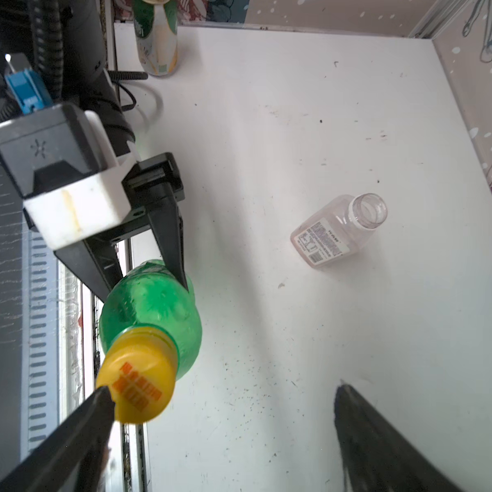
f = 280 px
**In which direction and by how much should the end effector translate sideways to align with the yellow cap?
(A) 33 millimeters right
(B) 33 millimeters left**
B

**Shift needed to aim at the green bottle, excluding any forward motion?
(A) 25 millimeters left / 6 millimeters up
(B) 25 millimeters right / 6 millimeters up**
A

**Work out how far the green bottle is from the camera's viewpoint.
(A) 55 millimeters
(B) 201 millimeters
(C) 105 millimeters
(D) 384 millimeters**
C

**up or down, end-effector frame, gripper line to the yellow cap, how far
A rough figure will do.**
3 millimeters up

